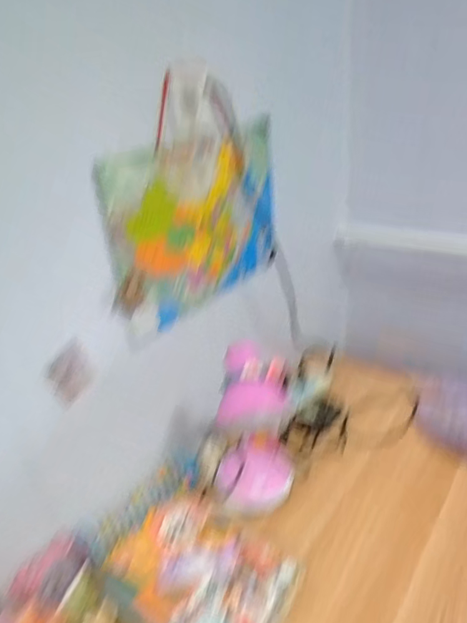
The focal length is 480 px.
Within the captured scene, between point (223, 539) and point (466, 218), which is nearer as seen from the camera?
point (223, 539)

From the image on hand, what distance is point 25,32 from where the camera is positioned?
0.691m

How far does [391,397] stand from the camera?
1089mm

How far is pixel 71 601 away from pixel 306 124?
984 millimetres

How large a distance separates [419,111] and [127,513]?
0.926 metres

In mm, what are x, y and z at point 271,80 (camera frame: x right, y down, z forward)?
(77, -472, 972)

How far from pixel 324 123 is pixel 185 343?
0.564m

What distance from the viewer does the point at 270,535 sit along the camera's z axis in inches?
32.51

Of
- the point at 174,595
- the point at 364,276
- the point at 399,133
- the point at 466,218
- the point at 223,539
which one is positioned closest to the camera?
the point at 174,595

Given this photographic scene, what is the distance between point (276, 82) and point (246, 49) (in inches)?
3.70

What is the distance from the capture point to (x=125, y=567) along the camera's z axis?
73.6 cm

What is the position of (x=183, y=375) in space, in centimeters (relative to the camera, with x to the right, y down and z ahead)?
(-10.6, 13.7, 101.8)

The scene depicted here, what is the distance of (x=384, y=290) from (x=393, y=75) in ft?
2.033

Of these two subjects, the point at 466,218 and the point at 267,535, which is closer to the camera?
the point at 267,535

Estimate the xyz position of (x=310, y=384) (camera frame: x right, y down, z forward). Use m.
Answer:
(0.180, 0.171, 1.109)

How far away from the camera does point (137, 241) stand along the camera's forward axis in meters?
0.693

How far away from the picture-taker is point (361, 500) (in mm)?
891

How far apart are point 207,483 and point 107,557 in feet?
0.725

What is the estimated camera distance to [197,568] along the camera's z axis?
2.391 feet

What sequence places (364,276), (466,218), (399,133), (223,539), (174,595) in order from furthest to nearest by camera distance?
(364,276) → (466,218) → (399,133) → (223,539) → (174,595)

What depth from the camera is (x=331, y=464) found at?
91.3cm

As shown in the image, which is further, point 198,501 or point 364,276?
point 364,276

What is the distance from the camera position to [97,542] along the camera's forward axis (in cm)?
77.8
